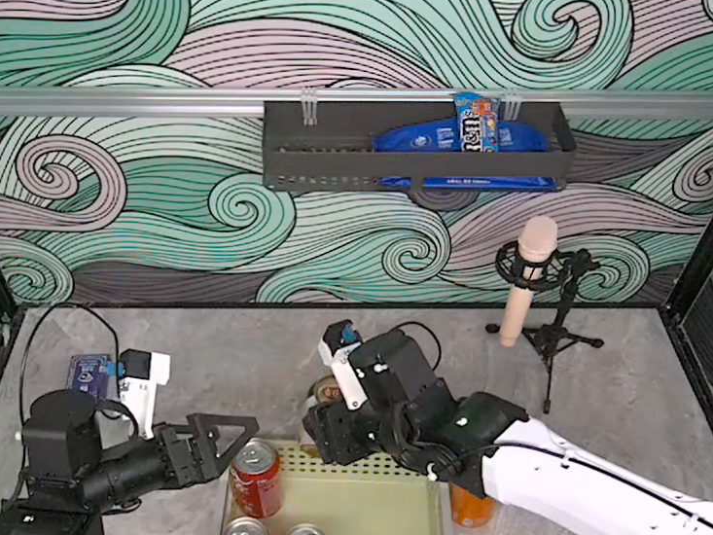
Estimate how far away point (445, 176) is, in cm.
91.2
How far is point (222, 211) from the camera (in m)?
1.145
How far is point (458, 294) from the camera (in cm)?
126.1
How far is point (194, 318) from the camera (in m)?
1.226
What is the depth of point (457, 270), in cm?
121.3
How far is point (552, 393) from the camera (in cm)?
110.3
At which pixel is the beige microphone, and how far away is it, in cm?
(540, 235), 91.7 cm
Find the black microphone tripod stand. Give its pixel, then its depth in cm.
(552, 281), 94.9 cm
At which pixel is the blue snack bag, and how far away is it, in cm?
(518, 136), 93.9 cm
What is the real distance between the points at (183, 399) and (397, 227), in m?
0.445
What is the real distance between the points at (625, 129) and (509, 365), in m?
0.390
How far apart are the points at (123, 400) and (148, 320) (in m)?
0.530
